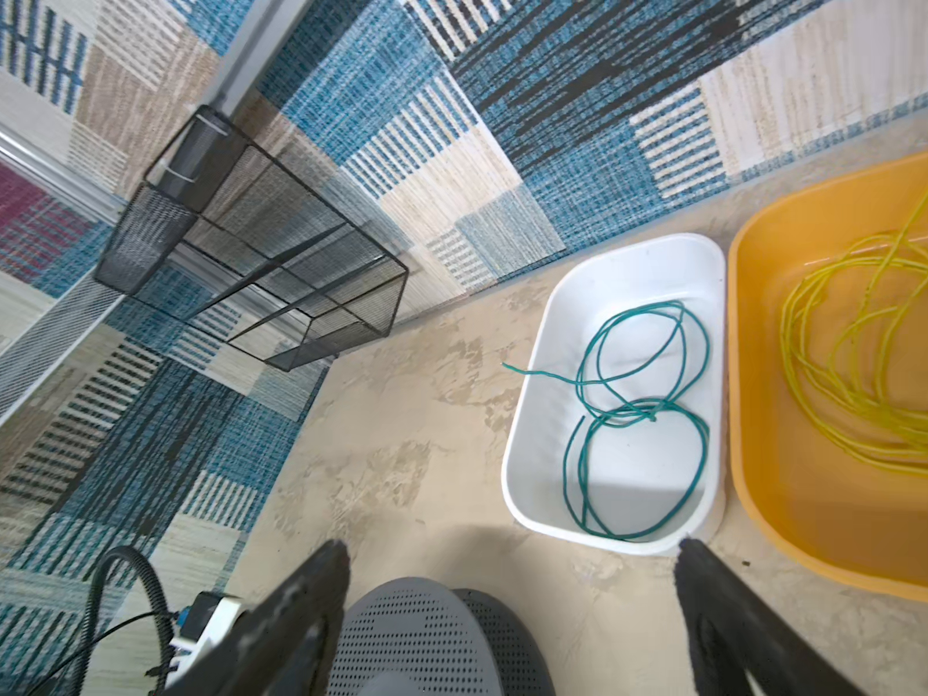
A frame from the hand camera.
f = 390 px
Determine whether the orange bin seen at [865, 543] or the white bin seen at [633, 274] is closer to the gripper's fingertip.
orange bin
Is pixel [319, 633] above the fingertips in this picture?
no
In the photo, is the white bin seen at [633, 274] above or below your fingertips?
above
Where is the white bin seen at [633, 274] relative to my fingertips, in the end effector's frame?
right: 123 mm, down: 30 mm, forward: 310 mm
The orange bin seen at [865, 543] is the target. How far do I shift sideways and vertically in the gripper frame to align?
right: 200 mm, down: 105 mm
